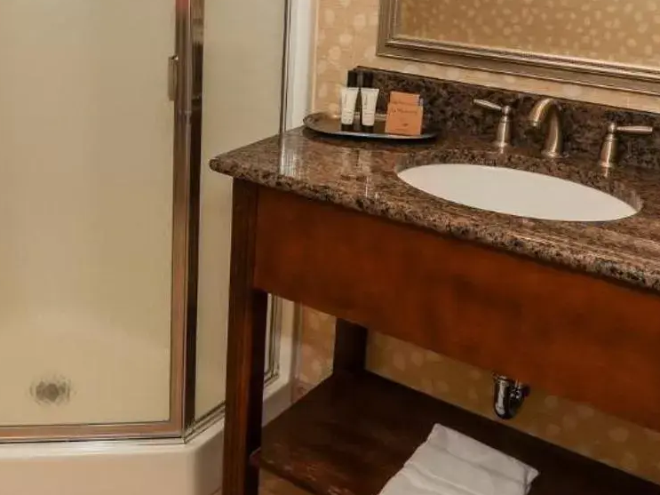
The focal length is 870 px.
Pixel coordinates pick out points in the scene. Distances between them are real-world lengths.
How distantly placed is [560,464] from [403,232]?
71cm

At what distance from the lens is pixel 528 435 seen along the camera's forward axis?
2.05 metres

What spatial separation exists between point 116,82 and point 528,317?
1.09 m

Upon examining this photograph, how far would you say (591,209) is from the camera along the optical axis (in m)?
1.68

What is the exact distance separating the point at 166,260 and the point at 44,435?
1.59ft

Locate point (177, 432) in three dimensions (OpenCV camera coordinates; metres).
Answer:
(-0.36, 0.42, 2.07)

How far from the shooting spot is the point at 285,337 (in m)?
2.36

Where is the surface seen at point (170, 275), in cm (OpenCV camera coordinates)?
(-37, 6, 202)

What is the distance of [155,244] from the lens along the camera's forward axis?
2043 mm

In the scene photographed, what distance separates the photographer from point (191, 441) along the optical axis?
2085 mm

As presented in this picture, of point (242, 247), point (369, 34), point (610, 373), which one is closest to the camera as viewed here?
point (610, 373)

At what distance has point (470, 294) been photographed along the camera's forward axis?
4.87 feet

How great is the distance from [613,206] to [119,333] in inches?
45.2

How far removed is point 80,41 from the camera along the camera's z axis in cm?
204

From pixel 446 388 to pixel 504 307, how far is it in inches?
28.8

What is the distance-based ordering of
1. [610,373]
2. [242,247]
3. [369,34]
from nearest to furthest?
[610,373] → [242,247] → [369,34]

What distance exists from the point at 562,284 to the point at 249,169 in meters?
0.55

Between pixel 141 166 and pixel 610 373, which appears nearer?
pixel 610 373

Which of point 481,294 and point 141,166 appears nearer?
point 481,294

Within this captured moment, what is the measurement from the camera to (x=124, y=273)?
2.14m

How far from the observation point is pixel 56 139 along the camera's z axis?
216 centimetres

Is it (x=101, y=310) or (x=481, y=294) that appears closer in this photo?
(x=481, y=294)

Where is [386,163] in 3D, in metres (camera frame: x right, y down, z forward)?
(0.10, -0.16, 1.71)
